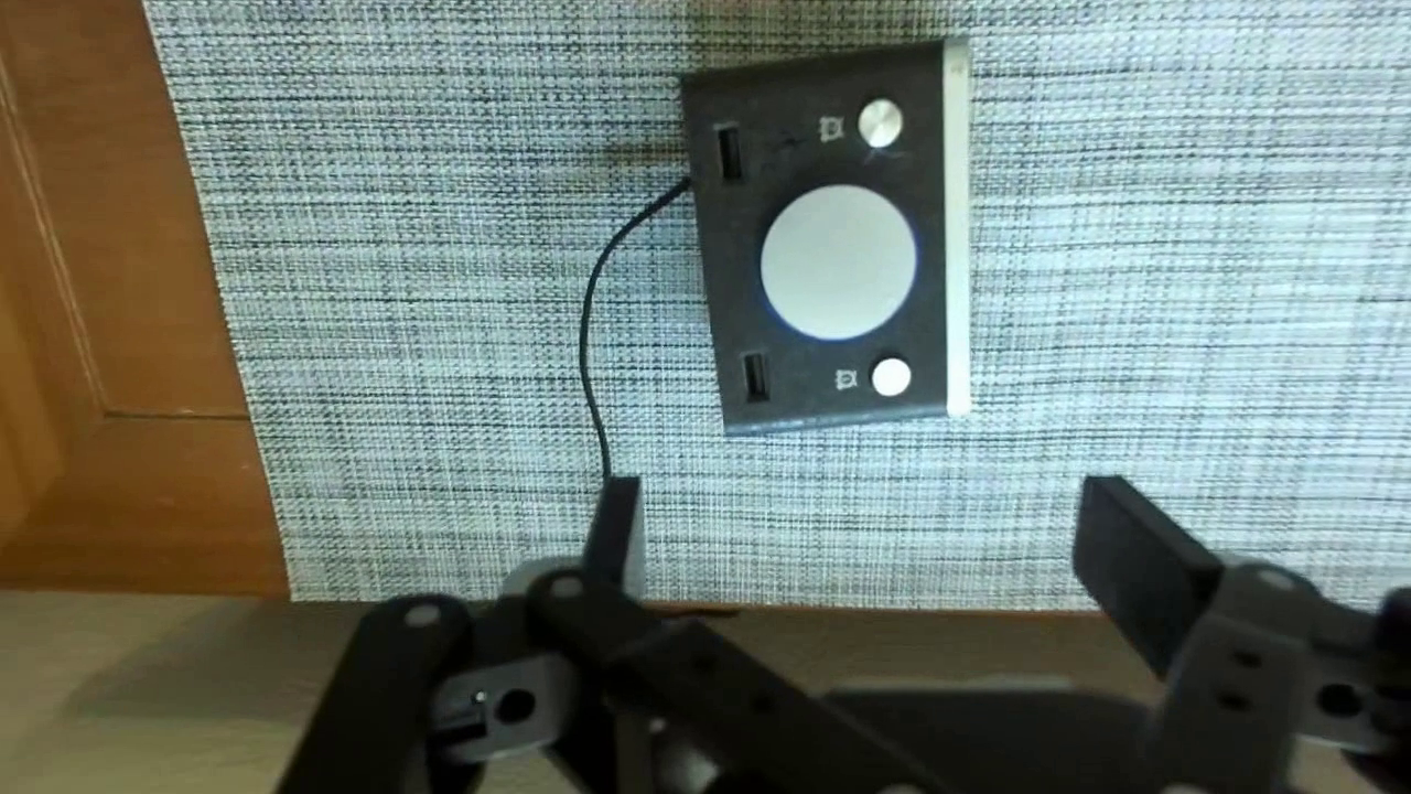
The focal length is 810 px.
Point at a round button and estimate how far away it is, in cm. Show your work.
Location: (840, 244)
Opposite edges: (782, 318), (893, 206)
Span in the image = √((893 − 782)² + (318 − 206)²) = 158 px
True span ≈ 3.8 cm
Distance = focal length × true span / span in the image = 810 × 3.8 / 158 = 19.5 cm
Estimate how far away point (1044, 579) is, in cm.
31.3
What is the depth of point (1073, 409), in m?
0.285
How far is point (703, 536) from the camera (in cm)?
31.1
